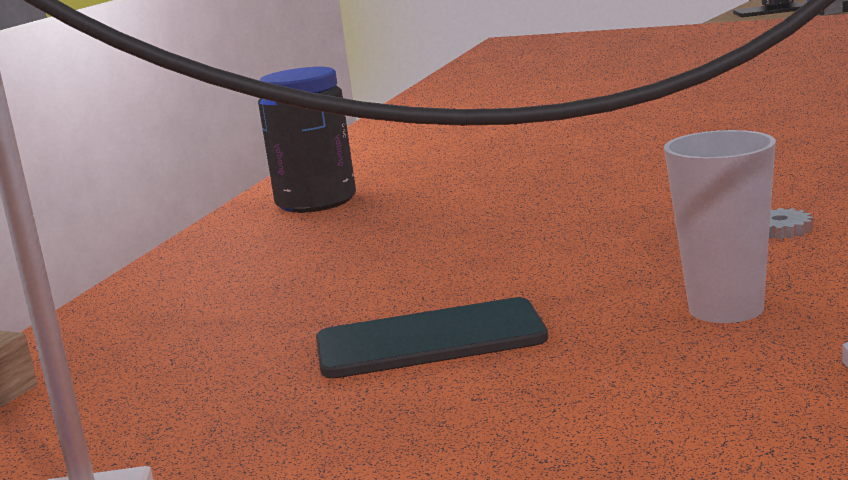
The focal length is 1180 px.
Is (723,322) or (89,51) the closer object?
(723,322)

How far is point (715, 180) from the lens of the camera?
28.00 inches

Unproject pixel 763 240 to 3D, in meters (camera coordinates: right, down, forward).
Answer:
(0.211, 0.000, 0.735)

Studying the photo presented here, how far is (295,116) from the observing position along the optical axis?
1.068 metres

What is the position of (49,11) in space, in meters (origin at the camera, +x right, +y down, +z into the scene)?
(-0.165, -0.101, 0.522)

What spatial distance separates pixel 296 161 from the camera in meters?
1.082

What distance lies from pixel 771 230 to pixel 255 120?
1046mm

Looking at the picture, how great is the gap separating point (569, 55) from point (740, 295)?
3.392 feet

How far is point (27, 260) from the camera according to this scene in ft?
1.814

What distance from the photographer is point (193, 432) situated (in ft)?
2.264

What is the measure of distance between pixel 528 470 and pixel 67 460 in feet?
0.757

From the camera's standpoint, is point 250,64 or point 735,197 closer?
point 735,197

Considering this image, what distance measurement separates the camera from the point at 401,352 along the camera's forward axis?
0.744 m

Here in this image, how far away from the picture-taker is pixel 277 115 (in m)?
1.073

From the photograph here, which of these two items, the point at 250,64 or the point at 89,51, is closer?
the point at 89,51

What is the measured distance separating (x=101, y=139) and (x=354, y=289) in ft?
2.133

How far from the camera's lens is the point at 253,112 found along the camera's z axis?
177.4cm
